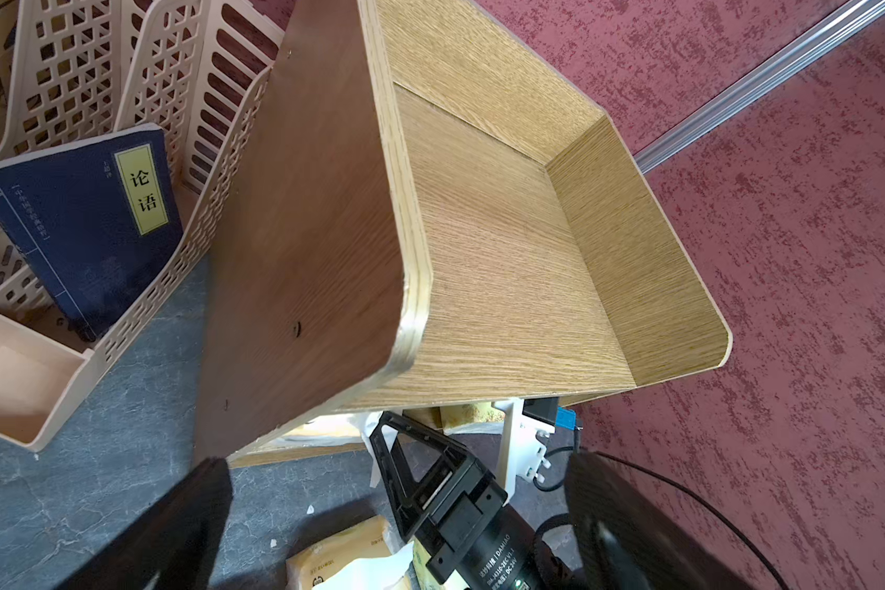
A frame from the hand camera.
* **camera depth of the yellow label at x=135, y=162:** 12.8 inches
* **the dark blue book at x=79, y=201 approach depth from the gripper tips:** 9.2 inches
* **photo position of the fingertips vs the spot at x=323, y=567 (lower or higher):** higher
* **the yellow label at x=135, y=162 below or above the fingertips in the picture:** above
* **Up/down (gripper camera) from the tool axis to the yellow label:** up
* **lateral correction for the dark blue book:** left
